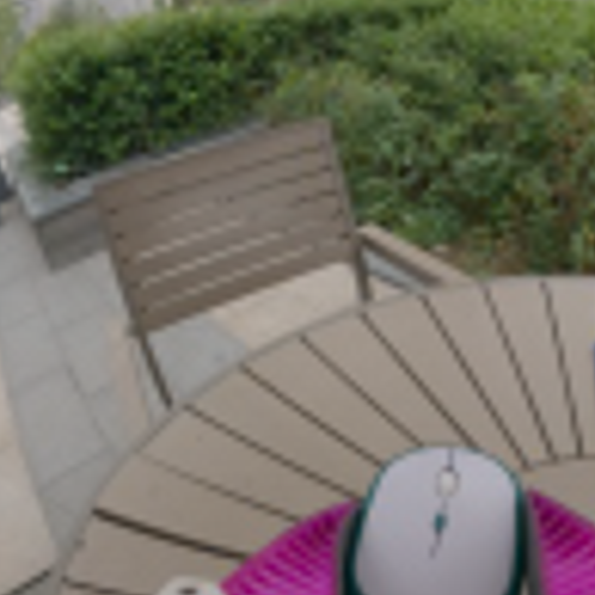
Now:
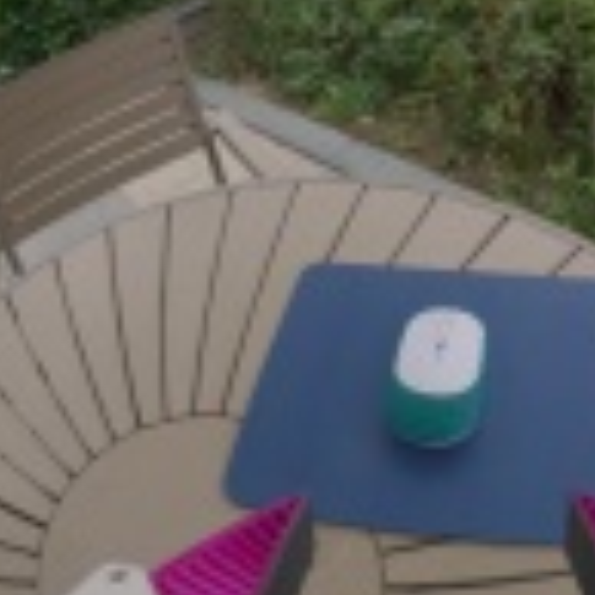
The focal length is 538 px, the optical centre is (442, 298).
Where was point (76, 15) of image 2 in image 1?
[137, 122]
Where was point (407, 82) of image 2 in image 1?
[480, 212]
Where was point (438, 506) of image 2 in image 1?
out of view
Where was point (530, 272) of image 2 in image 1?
out of view
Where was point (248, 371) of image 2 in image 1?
[587, 420]
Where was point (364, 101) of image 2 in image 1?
[439, 230]
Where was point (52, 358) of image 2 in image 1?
[351, 423]
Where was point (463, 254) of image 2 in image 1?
out of view
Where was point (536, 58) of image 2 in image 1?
out of view
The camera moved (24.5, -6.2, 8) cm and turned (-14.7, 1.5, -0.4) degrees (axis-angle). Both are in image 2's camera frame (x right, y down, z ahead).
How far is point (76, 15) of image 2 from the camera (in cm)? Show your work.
In image 1: (137, 122)
Lens distortion: too large to triangulate
Estimated depth ≈ 216.7 cm
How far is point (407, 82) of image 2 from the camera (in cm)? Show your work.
In image 1: (480, 212)
Lens distortion: too large to triangulate
Estimated depth ≈ 199.3 cm
